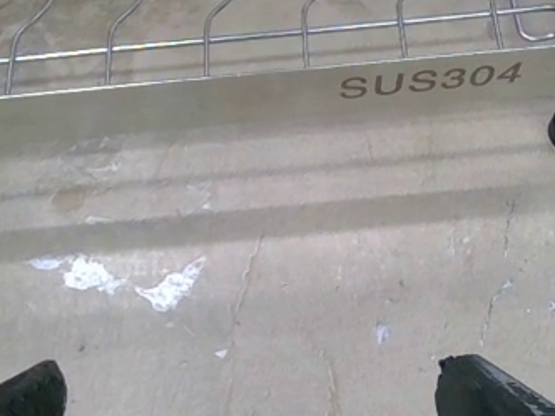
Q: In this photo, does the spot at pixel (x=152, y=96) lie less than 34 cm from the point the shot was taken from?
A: yes
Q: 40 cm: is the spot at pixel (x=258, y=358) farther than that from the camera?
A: no
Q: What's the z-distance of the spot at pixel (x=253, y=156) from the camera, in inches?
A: The spot at pixel (x=253, y=156) sits about 12.6 in away.
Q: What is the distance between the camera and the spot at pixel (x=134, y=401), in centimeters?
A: That's 27.6 cm.
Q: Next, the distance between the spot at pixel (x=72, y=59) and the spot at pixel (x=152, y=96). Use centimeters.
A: It comes to 11.0 cm.
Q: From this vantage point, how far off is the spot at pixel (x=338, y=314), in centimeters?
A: 28.7 cm or so.
